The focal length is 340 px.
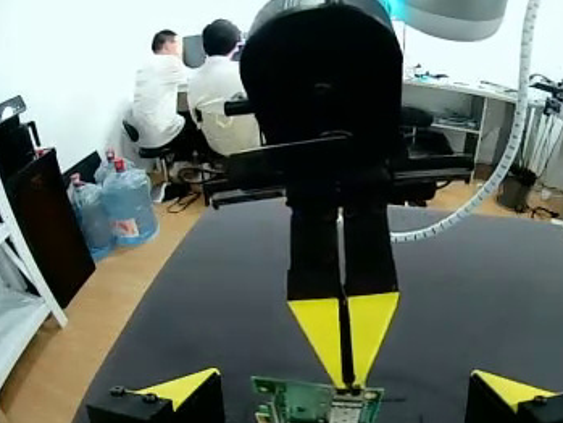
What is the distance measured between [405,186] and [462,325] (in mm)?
272

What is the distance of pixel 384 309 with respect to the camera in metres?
0.124

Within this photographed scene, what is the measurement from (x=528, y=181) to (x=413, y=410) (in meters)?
2.243

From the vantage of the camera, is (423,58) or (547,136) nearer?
(547,136)

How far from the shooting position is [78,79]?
1.867m

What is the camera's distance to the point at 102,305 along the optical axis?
1469 millimetres

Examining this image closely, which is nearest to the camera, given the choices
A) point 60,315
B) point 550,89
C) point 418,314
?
point 418,314

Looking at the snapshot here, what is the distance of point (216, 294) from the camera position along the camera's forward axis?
1.383 ft

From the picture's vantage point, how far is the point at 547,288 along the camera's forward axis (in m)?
0.363

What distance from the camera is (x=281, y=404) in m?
0.164

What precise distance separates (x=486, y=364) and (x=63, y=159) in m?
2.354

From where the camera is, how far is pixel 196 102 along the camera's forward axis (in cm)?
194.0

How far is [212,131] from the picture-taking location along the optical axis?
199.2 centimetres

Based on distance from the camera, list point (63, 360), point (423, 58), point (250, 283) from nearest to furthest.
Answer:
point (250, 283)
point (63, 360)
point (423, 58)

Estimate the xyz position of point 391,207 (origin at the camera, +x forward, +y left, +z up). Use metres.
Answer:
(0.573, -0.191, 0.009)

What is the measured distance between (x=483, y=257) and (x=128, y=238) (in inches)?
73.53

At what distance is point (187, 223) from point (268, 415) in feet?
6.502

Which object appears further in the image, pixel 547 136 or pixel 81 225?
pixel 547 136

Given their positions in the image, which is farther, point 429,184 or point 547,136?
point 547,136

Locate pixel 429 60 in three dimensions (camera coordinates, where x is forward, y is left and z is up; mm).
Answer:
(2319, -1106, 1234)

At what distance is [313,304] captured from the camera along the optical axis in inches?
5.16

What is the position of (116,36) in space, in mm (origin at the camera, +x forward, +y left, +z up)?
(2099, 1284, 1325)

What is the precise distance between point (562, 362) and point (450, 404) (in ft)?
0.526
